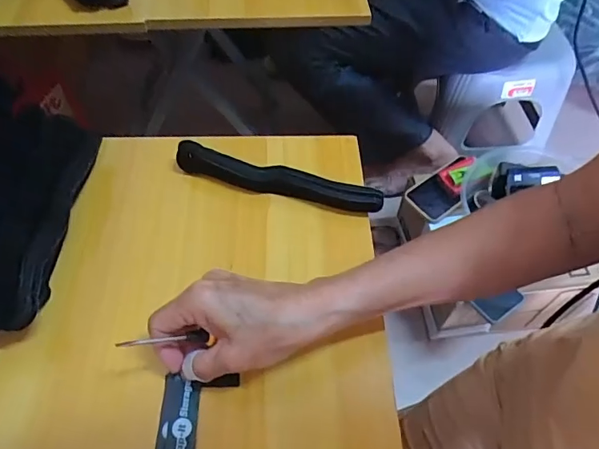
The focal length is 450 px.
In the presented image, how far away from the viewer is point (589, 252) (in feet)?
1.054

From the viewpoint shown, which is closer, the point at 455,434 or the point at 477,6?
the point at 455,434

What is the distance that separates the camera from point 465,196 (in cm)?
82.8

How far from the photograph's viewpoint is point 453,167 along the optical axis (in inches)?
33.12

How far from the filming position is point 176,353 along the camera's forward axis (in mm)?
323

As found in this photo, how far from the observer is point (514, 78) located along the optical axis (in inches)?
34.73

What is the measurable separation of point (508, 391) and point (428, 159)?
653mm

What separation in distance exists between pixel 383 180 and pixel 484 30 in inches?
15.26

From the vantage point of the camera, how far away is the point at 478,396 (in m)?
0.431

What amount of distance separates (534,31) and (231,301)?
2.493ft

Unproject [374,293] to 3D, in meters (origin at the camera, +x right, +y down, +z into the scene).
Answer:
(0.050, 0.046, 0.301)

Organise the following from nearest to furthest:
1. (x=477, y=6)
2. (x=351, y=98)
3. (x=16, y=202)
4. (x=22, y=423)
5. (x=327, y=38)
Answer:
(x=22, y=423) < (x=16, y=202) < (x=477, y=6) < (x=327, y=38) < (x=351, y=98)

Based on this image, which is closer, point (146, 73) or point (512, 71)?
point (512, 71)

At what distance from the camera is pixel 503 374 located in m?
0.408

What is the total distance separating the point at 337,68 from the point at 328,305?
67.9 cm

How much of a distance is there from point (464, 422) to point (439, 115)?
67.7 centimetres

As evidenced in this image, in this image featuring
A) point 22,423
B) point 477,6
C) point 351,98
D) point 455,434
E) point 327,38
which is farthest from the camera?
point 351,98

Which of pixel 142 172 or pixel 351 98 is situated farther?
pixel 351 98

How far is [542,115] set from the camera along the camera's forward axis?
37.28 inches

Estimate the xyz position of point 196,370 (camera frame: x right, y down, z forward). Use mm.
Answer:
(-69, 99, 306)

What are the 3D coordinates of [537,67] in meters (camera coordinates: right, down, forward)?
(0.457, -0.300, 0.871)

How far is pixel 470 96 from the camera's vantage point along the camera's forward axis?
91.1cm

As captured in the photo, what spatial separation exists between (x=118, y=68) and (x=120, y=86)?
0.138ft
